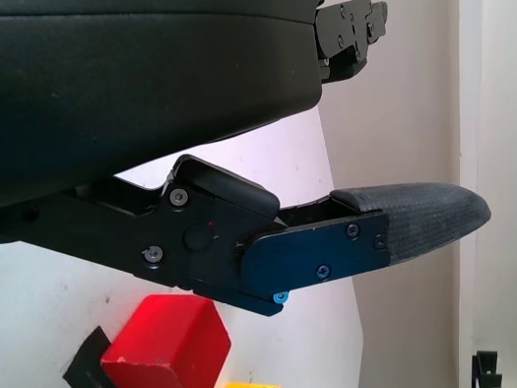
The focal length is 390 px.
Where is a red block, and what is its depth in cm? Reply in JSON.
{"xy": [163, 362], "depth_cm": 17.6}
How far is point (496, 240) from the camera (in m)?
0.60
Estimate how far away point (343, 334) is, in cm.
58.3
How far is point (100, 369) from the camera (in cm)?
19.2
